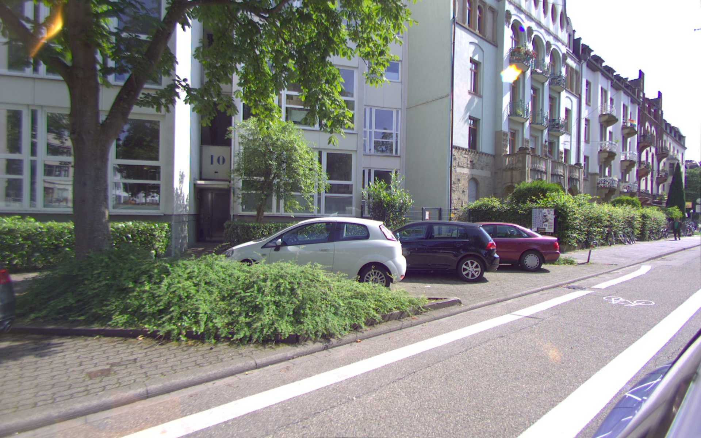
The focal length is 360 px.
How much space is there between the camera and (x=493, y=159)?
77.1 ft

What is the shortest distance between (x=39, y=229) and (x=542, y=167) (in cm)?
2492

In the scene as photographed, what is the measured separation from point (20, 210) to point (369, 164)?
642 inches

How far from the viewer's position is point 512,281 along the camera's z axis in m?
8.83

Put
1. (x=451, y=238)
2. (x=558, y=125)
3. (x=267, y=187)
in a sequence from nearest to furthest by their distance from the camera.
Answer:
(x=451, y=238) → (x=267, y=187) → (x=558, y=125)

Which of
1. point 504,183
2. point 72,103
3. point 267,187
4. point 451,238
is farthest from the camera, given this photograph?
point 504,183

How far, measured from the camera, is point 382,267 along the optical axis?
6.99 m

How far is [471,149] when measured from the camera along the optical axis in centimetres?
2172

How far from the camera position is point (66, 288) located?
199 inches

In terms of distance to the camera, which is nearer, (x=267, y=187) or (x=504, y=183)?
(x=267, y=187)

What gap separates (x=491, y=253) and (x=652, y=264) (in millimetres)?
8664

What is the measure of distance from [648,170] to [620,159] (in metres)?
9.42

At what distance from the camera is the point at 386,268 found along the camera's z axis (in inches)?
276

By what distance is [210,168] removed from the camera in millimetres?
15813

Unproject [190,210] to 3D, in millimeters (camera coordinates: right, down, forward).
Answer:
(-5943, -168, 13846)

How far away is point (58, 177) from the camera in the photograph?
14953 millimetres

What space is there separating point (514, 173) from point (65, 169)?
78.0 ft

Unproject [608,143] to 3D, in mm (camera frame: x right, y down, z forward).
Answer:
(25631, -6745, 35422)

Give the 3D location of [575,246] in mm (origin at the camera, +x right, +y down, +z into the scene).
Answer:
(10502, 1405, 16576)

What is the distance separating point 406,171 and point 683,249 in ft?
49.6

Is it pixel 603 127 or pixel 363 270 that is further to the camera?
pixel 603 127

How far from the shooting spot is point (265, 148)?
38.9 ft

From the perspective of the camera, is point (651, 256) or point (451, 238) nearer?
point (451, 238)
